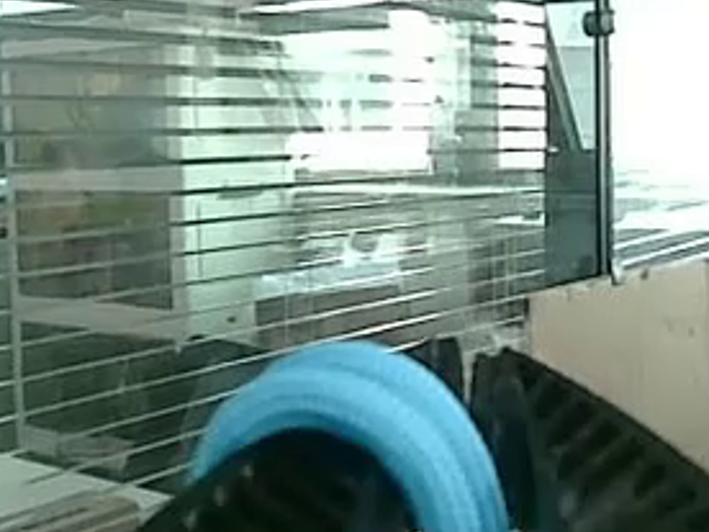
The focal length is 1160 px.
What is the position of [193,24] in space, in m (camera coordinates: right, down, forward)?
(-0.122, -0.186, 0.910)

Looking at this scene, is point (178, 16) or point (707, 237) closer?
point (178, 16)

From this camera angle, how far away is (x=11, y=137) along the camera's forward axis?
0.800m

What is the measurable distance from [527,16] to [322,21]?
1.096ft

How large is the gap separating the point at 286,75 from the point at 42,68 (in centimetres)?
23.1

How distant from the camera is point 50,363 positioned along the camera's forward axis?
842mm

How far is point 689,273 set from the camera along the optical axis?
1561 mm

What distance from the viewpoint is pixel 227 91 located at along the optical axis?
36.99 inches

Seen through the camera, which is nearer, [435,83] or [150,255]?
[150,255]

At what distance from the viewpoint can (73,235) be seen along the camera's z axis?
2.776 feet

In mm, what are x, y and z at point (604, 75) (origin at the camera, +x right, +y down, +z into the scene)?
(306, -234, 1390)

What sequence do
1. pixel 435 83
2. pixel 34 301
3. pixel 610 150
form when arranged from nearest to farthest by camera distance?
pixel 34 301 → pixel 435 83 → pixel 610 150

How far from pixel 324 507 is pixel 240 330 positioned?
2.842 ft

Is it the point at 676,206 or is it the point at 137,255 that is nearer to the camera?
the point at 137,255

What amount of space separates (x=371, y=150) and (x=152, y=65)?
253mm

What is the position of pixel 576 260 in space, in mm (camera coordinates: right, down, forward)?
(263, -5, 1361)

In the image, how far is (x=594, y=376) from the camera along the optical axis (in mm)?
1363

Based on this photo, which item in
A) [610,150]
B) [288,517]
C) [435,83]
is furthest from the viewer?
[610,150]

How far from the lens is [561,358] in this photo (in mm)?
1303

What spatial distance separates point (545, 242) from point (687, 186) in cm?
38.6

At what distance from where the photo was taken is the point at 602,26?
54.51 inches

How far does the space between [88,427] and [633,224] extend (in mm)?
819

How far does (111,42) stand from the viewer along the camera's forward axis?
854mm
